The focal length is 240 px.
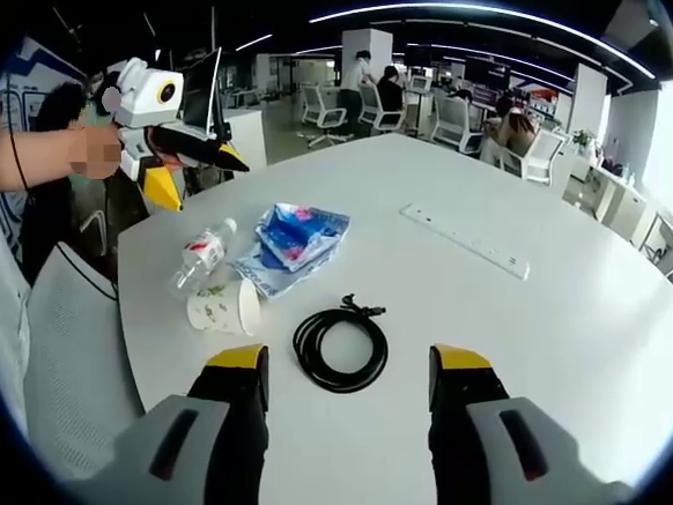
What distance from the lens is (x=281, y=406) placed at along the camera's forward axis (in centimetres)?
22.5

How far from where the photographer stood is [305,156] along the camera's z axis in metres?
0.790

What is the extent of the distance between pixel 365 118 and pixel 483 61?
1.834 meters

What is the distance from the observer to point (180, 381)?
0.754 ft

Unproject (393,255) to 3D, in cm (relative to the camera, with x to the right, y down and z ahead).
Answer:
(9.7, 0.6, 40.8)

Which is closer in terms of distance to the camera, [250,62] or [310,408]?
[310,408]

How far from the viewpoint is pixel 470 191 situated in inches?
23.77

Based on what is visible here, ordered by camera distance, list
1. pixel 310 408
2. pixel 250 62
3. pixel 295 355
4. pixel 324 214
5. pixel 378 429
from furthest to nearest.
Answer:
pixel 250 62 → pixel 324 214 → pixel 295 355 → pixel 310 408 → pixel 378 429

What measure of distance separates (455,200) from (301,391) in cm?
54.7

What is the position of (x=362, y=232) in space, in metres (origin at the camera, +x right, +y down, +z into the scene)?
(0.049, -0.037, 0.458)

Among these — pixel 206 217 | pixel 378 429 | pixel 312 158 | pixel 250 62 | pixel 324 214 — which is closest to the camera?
pixel 378 429

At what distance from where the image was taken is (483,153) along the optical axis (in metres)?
2.034

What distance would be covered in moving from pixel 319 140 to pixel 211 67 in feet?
9.611

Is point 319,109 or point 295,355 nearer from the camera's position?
point 295,355

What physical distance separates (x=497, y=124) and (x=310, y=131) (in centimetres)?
268.4

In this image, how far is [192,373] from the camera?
241 millimetres

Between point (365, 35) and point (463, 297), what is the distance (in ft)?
20.591

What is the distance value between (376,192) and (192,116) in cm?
61.9

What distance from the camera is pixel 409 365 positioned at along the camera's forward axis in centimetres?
26.1

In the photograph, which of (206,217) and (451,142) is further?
(451,142)

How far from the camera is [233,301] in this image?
0.261 m

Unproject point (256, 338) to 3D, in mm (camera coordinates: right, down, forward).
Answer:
(-104, 112, 292)

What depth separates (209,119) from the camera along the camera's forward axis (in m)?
0.498
